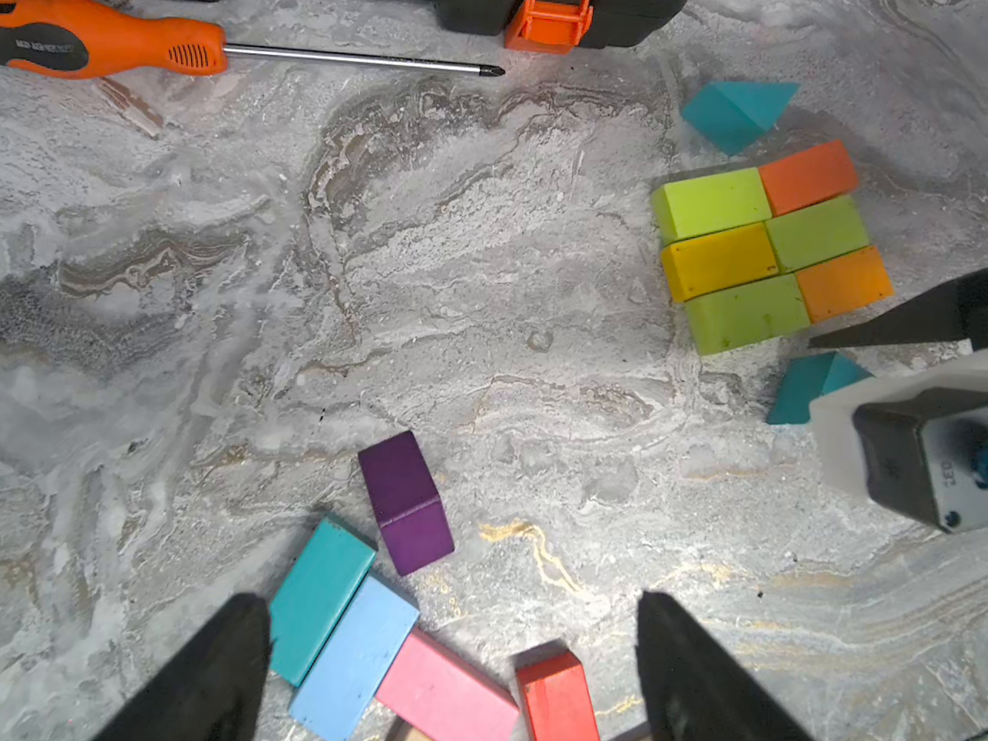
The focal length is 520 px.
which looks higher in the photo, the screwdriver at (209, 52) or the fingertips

the screwdriver at (209, 52)

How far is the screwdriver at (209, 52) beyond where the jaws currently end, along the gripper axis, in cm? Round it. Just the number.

23

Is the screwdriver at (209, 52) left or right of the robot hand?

left

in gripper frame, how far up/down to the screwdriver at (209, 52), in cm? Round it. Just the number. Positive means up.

9

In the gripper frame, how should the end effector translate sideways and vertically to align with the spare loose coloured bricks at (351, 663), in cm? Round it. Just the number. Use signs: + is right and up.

-5, -14

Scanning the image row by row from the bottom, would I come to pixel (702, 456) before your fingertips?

no

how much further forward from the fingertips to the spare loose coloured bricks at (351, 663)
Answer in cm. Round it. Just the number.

8

